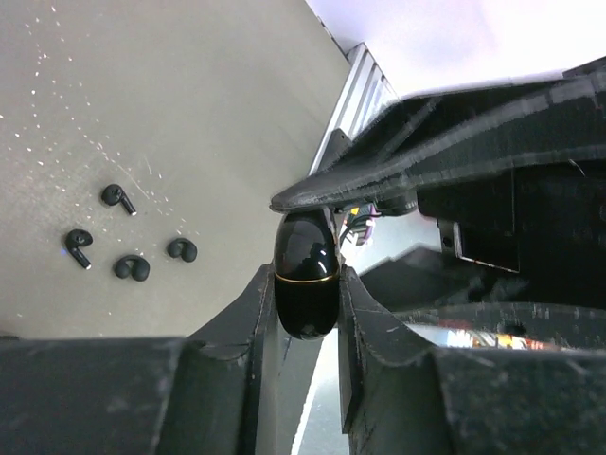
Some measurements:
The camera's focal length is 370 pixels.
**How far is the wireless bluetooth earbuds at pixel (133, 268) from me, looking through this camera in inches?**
approx. 12.2 inches

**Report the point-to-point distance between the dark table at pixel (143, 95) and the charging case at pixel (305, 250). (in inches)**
approx. 12.0 inches

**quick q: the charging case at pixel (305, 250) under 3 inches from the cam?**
no

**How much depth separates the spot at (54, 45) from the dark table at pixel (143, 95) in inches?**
approx. 2.0 inches

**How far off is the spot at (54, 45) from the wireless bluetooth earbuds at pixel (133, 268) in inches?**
approx. 7.5 inches

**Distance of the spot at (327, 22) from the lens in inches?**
approx. 25.0 inches

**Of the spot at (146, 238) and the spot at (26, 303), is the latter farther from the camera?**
no

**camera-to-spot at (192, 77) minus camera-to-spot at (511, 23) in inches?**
approx. -6.8 inches

